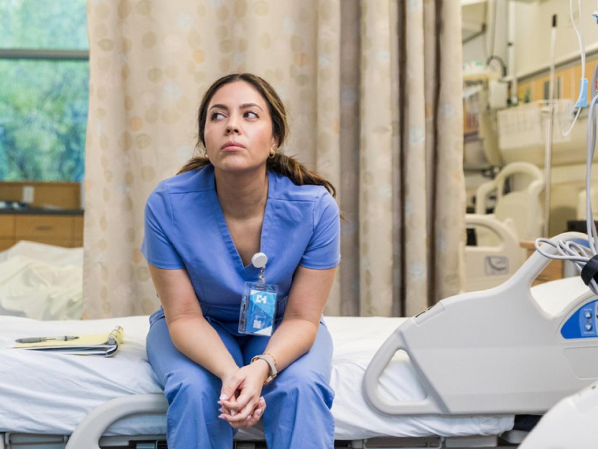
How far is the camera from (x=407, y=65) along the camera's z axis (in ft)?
9.29

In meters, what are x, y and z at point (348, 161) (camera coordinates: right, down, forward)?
(0.17, -0.22, 2.90)

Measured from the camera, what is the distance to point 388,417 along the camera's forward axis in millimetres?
1963

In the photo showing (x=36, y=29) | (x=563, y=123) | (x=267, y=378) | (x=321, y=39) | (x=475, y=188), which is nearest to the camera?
(x=267, y=378)

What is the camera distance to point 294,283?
1.99 meters

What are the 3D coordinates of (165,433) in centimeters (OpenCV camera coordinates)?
(-30, 47, 193)

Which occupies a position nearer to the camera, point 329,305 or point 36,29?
point 329,305

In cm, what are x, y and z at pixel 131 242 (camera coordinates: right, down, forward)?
(-55, 6, 276)

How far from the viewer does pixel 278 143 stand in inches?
82.2

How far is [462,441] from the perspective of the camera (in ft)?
6.75

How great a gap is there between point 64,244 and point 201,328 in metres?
4.63

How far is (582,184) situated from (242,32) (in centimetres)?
197

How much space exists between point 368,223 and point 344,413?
3.14 feet

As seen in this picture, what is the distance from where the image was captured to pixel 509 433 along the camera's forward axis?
2054 mm

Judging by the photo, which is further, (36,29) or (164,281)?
(36,29)

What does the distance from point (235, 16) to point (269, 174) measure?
0.92 m

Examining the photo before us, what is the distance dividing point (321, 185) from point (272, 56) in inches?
31.7

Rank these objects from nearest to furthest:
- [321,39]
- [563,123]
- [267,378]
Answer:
1. [267,378]
2. [321,39]
3. [563,123]

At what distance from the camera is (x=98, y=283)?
272 centimetres

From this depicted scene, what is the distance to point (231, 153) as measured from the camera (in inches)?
74.1

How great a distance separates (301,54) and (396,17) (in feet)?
1.15

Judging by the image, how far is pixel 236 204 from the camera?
1993mm

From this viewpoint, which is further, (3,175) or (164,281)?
(3,175)
